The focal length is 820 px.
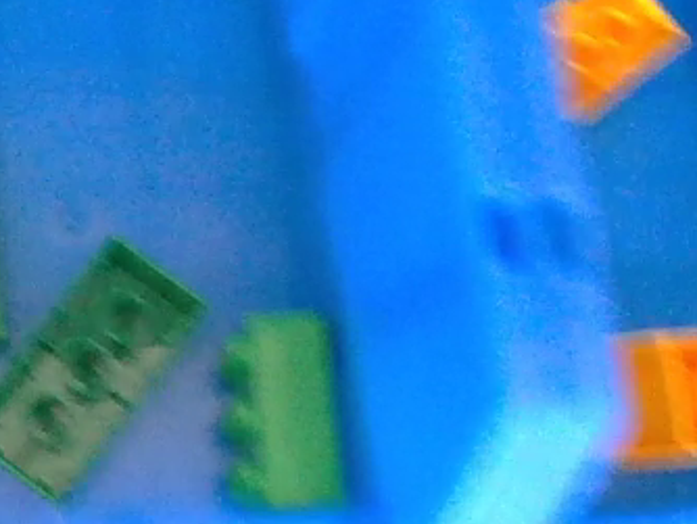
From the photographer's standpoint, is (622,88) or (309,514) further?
(622,88)

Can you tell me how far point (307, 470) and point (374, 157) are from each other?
75mm

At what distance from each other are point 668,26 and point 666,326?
94 millimetres

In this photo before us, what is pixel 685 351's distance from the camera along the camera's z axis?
0.743 ft

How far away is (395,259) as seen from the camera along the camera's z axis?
17.3cm

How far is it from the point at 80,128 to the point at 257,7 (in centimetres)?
7.0

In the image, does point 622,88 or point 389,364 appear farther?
point 622,88

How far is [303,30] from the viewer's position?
0.236 meters

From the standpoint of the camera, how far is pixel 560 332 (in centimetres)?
13.7

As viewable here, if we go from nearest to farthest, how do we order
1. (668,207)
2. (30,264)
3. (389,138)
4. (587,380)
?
(587,380), (389,138), (30,264), (668,207)

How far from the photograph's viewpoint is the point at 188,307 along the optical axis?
8.41 inches

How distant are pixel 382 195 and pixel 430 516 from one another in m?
0.067

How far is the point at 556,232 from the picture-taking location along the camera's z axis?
0.143 metres

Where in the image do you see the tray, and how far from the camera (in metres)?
[433, 266], 0.155 metres

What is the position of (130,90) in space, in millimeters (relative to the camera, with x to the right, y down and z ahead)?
(-66, -51, 246)

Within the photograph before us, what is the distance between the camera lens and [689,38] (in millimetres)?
309

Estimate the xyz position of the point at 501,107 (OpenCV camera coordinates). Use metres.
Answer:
(0.025, -0.026, 0.148)

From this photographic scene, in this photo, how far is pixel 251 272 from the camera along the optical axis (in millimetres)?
239
